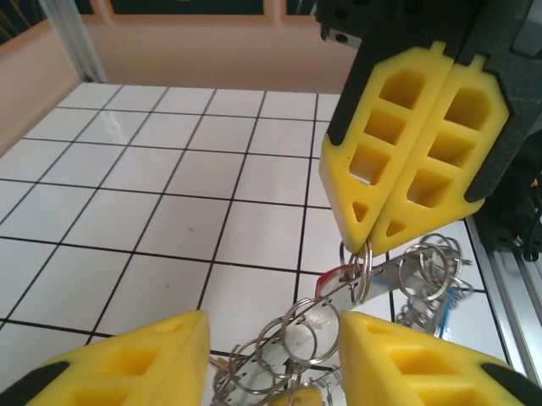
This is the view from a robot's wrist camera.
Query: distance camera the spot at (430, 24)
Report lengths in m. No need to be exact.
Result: 0.09 m.
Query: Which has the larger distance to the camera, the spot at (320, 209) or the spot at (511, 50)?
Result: The spot at (320, 209).
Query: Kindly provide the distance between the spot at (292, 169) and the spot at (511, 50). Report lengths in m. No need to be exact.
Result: 0.41 m.
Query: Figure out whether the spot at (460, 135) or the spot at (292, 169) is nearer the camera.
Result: The spot at (460, 135).
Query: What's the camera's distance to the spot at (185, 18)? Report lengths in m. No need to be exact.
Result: 0.66 m.
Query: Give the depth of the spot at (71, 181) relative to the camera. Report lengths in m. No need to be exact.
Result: 0.50 m.
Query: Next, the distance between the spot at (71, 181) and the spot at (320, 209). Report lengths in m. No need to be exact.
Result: 0.37 m.
